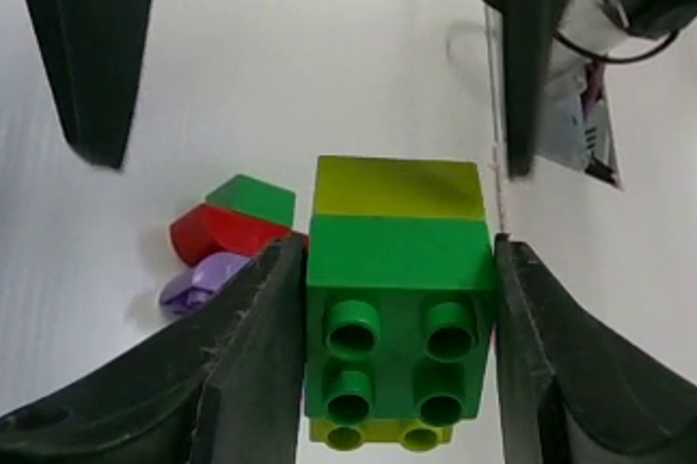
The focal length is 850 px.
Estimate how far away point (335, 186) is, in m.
0.158
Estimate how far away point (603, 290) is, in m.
0.587
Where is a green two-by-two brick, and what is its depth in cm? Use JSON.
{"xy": [400, 264], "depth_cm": 14.1}
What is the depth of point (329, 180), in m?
0.160
